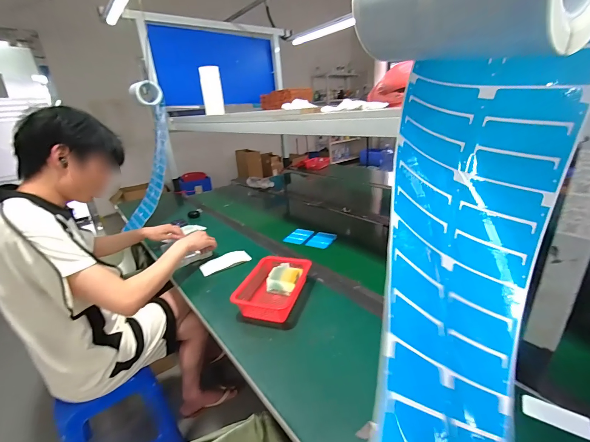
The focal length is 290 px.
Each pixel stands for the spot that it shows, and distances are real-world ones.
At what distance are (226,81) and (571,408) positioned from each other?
2446 mm

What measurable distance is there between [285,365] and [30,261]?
0.612 meters

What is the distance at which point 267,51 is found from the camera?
2.337 metres

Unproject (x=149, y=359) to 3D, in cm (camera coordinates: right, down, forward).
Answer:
(-51.0, 48.7, 101.3)

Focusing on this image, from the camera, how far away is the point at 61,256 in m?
0.679

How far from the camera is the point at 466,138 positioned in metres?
0.376

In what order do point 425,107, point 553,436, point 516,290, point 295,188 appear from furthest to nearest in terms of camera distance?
point 295,188 > point 553,436 > point 425,107 > point 516,290

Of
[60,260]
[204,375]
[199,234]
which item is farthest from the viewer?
[204,375]

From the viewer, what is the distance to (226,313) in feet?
2.567

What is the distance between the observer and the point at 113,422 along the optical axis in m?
1.220

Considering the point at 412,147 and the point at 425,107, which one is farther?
the point at 425,107

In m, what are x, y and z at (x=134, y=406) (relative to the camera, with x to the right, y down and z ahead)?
(-0.682, 0.793, 1.231)

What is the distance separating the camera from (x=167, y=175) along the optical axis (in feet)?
6.458

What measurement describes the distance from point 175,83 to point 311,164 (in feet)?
4.100

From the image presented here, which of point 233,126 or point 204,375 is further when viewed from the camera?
point 204,375

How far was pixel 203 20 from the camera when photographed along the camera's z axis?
6.216 ft

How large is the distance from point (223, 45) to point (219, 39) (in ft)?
0.171

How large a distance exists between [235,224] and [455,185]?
1089mm

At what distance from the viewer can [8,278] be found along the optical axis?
27.14 inches

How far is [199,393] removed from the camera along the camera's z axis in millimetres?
1282

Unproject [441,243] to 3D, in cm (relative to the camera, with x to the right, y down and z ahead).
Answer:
(16.9, 2.6, 33.3)

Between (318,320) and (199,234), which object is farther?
(199,234)

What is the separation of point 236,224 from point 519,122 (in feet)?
3.722
